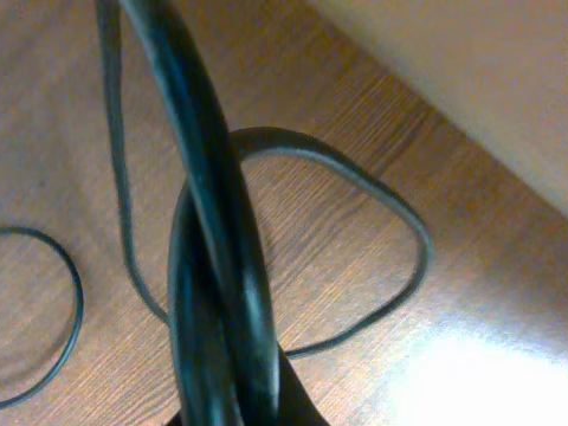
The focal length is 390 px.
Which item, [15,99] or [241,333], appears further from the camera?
[15,99]

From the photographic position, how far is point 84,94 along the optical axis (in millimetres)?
331

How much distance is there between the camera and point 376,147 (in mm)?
324

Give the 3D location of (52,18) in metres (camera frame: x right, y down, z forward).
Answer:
(-0.217, -0.183, 0.341)

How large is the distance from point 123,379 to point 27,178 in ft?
0.633

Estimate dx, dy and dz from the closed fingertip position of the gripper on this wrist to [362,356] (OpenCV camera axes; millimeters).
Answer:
(68, 77, 209)

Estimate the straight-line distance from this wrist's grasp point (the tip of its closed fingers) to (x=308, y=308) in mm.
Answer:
219

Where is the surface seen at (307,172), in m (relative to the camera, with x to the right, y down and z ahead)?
(0.018, -0.034, 0.322)

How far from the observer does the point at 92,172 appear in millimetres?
322

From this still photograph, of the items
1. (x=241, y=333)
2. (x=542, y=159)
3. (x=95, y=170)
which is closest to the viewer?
(x=241, y=333)

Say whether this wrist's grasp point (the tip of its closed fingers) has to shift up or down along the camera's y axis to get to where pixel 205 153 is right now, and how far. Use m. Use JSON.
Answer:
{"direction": "up", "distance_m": 0.044}

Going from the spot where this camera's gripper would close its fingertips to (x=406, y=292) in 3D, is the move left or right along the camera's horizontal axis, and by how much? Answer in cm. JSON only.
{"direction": "right", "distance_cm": 10.3}

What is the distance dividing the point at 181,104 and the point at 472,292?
0.309m

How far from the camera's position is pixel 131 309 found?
307 mm

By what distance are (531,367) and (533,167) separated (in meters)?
0.153

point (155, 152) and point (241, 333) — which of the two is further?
point (155, 152)

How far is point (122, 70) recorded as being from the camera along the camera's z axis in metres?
0.334

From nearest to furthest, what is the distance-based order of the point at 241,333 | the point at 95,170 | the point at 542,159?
the point at 241,333 → the point at 542,159 → the point at 95,170

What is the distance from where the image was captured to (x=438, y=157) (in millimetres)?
323

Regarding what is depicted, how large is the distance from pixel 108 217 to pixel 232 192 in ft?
0.974

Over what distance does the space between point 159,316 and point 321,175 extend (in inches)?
6.92

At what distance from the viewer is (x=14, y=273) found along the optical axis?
0.311m

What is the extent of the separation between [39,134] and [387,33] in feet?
1.020

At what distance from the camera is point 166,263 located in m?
0.310

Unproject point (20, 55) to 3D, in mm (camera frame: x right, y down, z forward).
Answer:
(-245, -147, 337)

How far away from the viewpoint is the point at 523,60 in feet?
0.806

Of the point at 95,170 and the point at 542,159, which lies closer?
the point at 542,159
